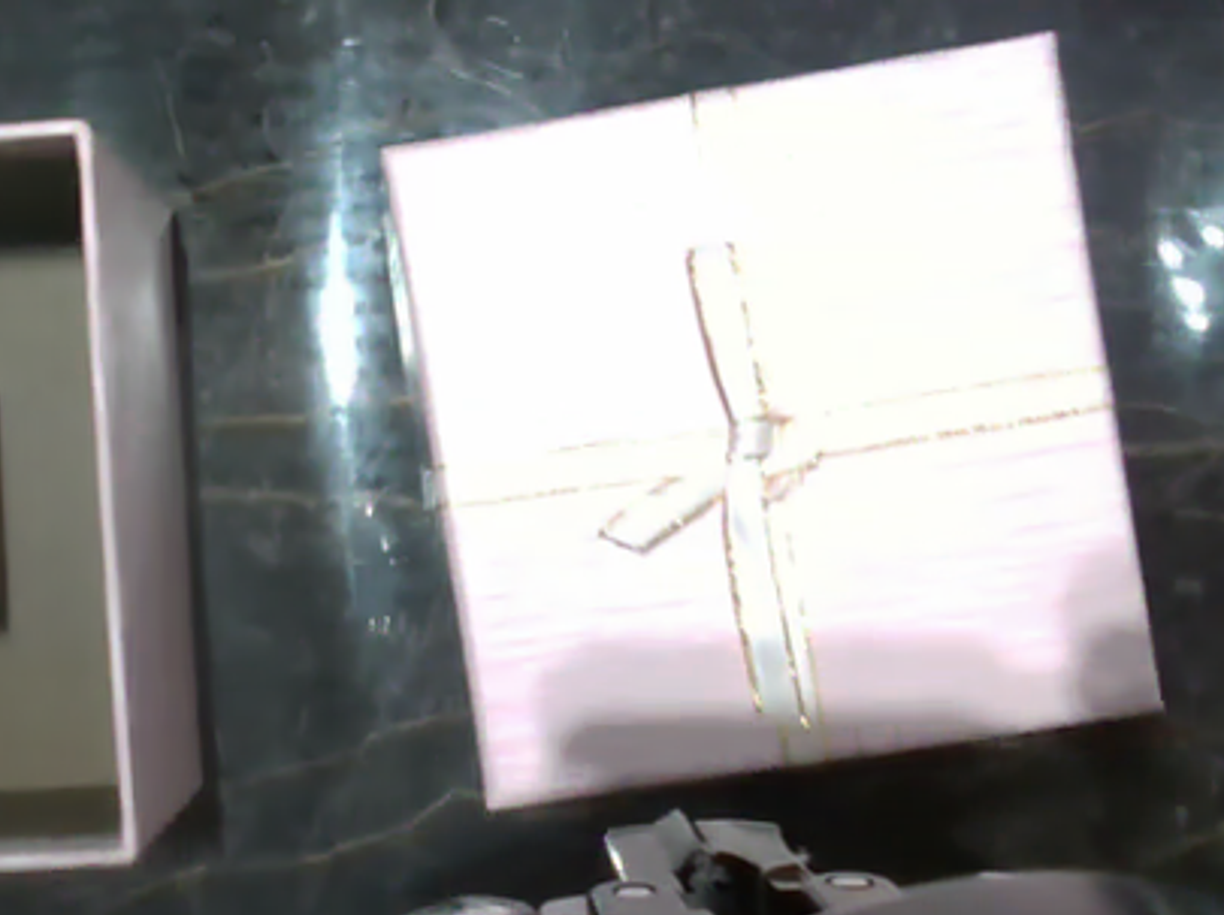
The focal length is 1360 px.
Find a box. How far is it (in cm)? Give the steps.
Location: (751, 300)
Edge pixels: (433, 482), (1104, 372)
Size in pixels = sqrt((1104 - 433)^2 + (482 - 372)^2) = 680 px
Real size ≈ 15.1 cm
Depth = focal length * real size / size in pixels = 1360 * 15.1 / 680 = 30.2 cm
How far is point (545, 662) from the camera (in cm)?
30.8
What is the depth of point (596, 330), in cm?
30.5
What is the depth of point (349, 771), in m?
0.341
